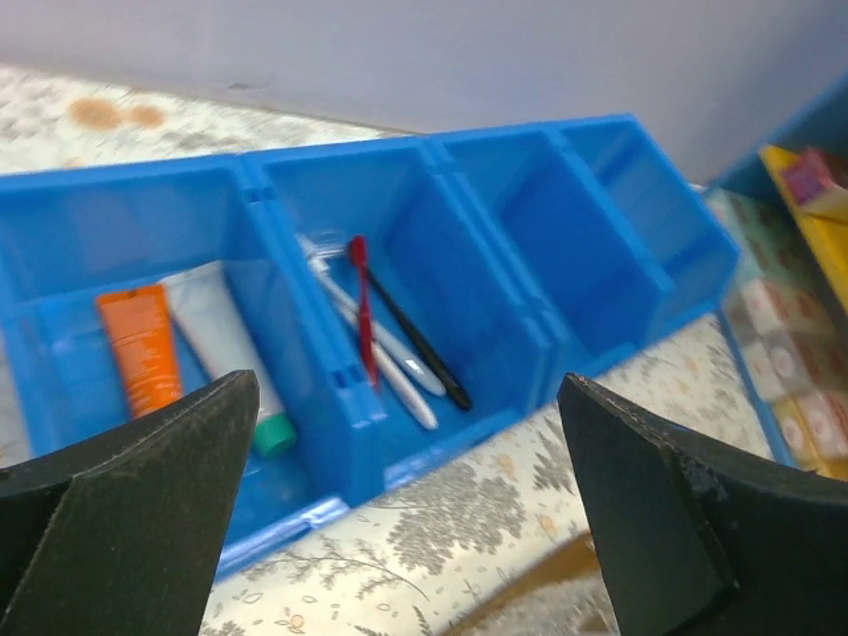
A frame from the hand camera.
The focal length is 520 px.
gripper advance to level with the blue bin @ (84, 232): 7 inches
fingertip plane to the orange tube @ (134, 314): 6 inches
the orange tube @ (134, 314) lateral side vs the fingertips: left
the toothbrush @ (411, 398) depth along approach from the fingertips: 5 inches
